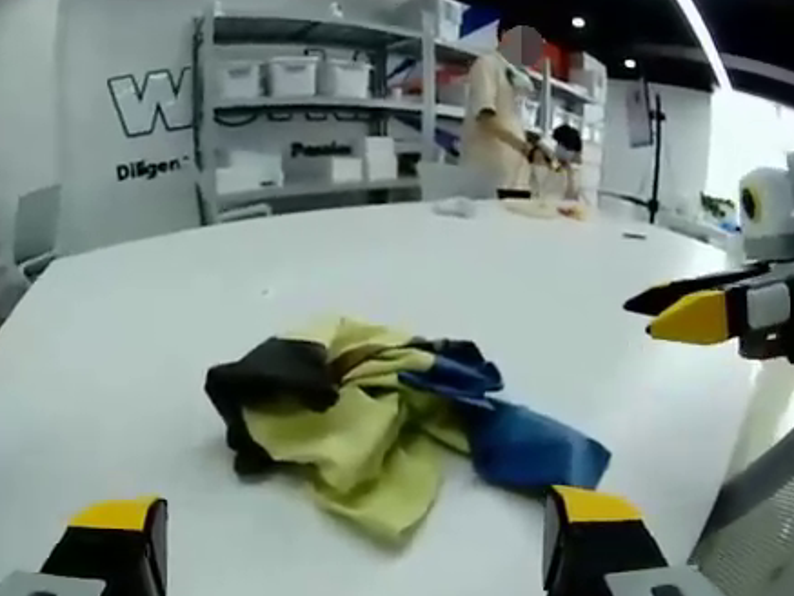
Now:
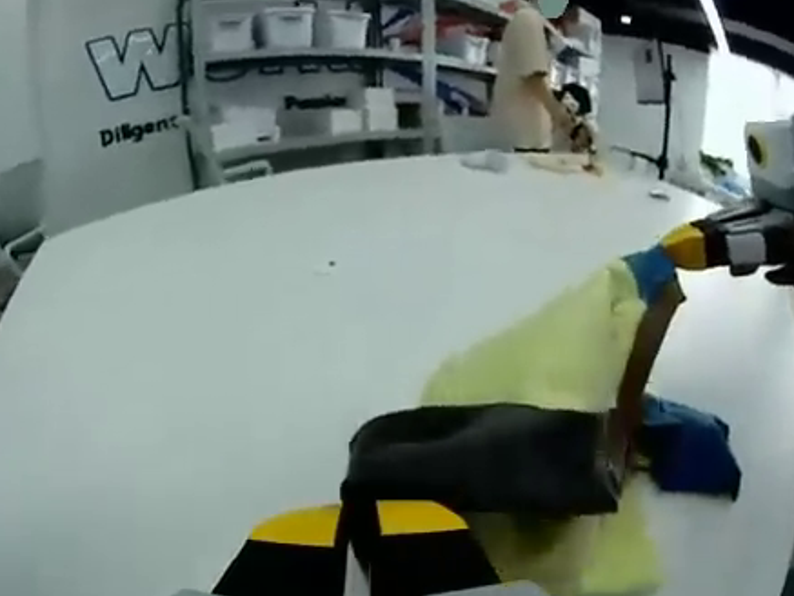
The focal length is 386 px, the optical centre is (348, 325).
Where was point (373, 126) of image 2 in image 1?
[373, 175]
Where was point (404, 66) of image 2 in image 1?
[406, 115]
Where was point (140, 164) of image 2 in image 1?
[153, 201]
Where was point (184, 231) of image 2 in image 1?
[166, 262]
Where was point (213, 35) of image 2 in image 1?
[223, 81]
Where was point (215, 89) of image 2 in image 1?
[224, 134]
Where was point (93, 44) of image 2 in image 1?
[114, 81]
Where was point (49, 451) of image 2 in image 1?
[27, 403]
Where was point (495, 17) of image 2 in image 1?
hidden
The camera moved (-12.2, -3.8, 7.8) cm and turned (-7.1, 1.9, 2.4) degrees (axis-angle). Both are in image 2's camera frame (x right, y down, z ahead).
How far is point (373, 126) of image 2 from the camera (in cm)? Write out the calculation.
In image 1: (373, 175)
Lens distortion: too large to triangulate
Depth by eye ≈ 224.0 cm
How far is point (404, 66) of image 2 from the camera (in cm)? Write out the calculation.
In image 1: (406, 115)
Lens distortion: too large to triangulate
Depth by eye ≈ 259.5 cm
